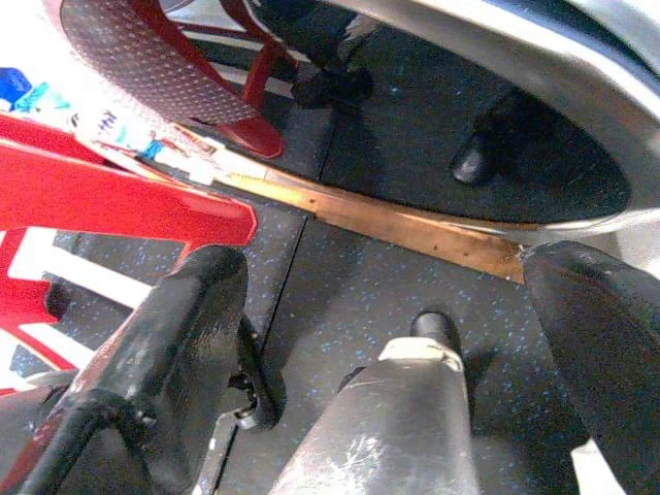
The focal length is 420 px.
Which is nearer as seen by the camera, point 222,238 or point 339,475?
point 339,475

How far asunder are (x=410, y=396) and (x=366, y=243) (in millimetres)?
471

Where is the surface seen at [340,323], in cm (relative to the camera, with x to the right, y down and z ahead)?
(1.6, 12.4, 64.7)

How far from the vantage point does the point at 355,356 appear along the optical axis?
2.087ft

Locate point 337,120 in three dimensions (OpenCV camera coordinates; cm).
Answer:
(1.0, -18.1, 61.3)

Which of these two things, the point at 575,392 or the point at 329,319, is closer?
the point at 575,392

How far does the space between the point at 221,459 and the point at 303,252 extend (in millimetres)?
358

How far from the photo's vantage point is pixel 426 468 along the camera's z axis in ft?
0.448

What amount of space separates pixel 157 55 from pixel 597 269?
330mm

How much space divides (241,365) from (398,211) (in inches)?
13.00

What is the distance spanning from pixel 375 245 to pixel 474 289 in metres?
0.160

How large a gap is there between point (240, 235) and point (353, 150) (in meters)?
0.219

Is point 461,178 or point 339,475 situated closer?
point 339,475

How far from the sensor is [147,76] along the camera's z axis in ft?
1.097

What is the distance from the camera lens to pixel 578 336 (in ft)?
0.266

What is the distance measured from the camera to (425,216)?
1.929 ft

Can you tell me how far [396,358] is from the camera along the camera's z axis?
31.8 cm

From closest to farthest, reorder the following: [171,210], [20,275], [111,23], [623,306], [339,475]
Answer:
[623,306] → [339,475] → [111,23] → [171,210] → [20,275]

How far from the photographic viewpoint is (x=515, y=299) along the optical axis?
0.589m

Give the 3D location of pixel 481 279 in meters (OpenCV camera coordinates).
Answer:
(0.219, 0.054, 0.607)

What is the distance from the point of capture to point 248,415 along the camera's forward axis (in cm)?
62.5

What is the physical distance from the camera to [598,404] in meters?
0.078

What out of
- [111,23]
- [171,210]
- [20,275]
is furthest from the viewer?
[20,275]
